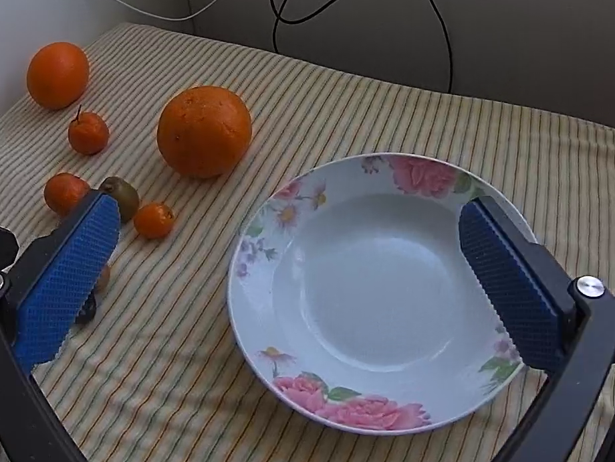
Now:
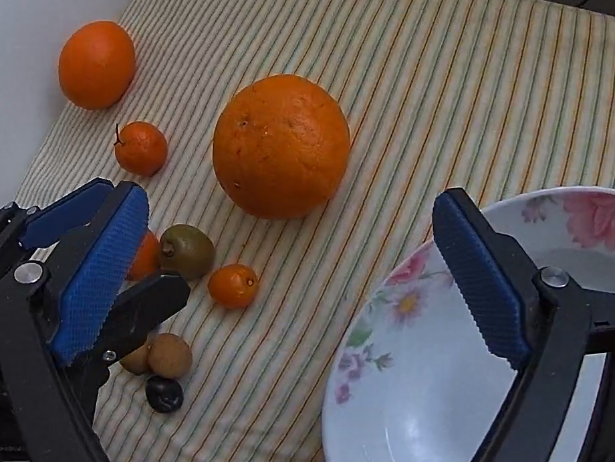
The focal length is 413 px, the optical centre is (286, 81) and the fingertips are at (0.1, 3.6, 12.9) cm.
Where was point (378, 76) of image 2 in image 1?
[273, 107]
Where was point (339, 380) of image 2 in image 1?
[239, 260]
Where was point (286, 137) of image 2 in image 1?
[217, 109]
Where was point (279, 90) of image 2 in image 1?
[214, 88]
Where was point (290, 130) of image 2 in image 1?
[220, 106]
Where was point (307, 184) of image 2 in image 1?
[225, 140]
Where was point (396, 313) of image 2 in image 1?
[279, 220]
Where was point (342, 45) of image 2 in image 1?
[250, 89]
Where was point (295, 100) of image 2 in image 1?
[224, 94]
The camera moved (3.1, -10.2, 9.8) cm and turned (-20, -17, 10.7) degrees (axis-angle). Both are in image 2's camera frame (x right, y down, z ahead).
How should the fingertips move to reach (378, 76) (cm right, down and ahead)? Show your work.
Same point in image 1: (273, 107)
Lens distortion: small
Without the rotation = (273, 107) rotated by (20, 17, -10.7) degrees = (392, -53)
Shift in y = -53 − 76 = -129 px
Pixels from centre = -53 − 81 = -134 px
Depth = (focal length × move down − pixels from centre × move ahead) / shift = (413 × (-10.2) − (-134) × 9.8) / (-129) = (-4212.6 − (-1313.2)) / (-129) = -2899.4 / (-129) = 22.5 cm
Right of the camera = (x − centre x) × depth / focal length = (378 − 286) × 22.5 / 413 = 5.0 cm
Down from the camera = (y − centre y) × depth / focal length = (76 − 81) × 22.5 / 413 = -0.3 cm
Offset = (right, down, depth) − fingertips = (5.0, -0.3, 22.5) − (0.1, 3.6, 12.9) = (4.9, -3.9, 9.6) cm
Between the fingers? no
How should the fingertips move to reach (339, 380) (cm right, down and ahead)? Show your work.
Same point in image 1: (239, 260)
Lens distortion: too large to triangulate
Depth by eye ≈ 13.1 cm
Right of the camera ≈ 2.1 cm
Down from the camera ≈ 11.9 cm
Offset = (right, down, depth) − fingertips = (2.1, 11.9, 13.1) − (0.1, 3.6, 12.9) = (2.0, 8.3, 0.2) cm
Between the fingers? no
